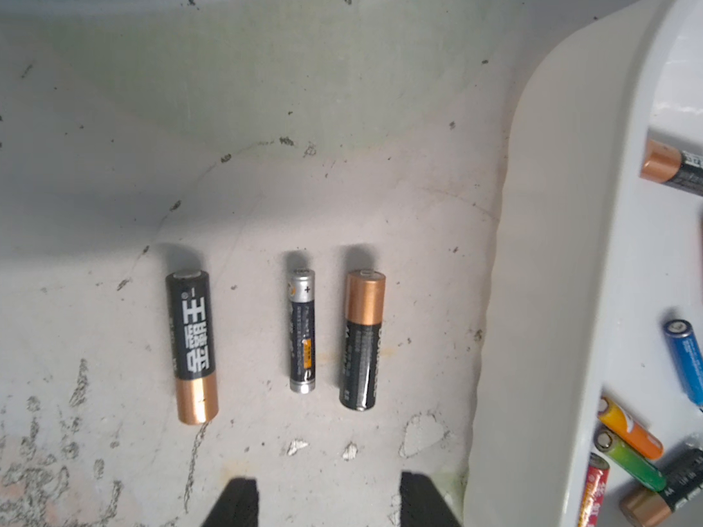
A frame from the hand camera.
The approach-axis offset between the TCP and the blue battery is 0.093 m.
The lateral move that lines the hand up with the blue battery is 0.158 m right.
